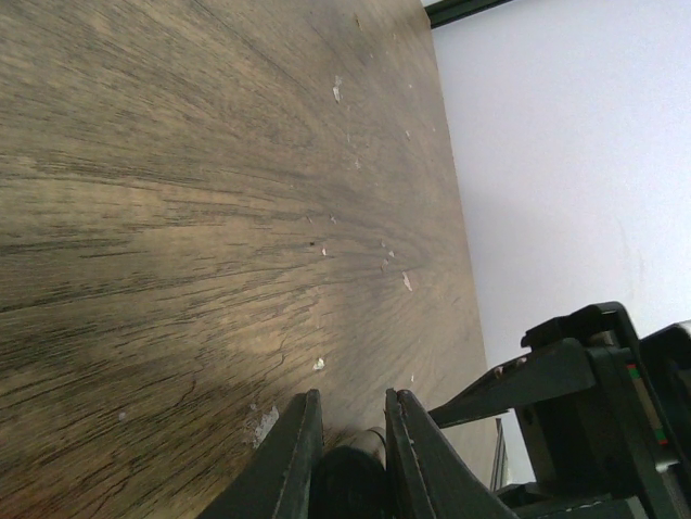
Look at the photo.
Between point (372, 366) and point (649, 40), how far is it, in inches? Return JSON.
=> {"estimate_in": 28.3}
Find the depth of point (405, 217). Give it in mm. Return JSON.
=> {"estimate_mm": 351}
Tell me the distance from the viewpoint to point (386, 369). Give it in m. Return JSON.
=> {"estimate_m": 0.254}
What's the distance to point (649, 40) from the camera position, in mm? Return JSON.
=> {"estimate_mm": 638}
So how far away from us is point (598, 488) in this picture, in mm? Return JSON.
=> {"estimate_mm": 163}
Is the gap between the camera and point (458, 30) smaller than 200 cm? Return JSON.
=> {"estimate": true}
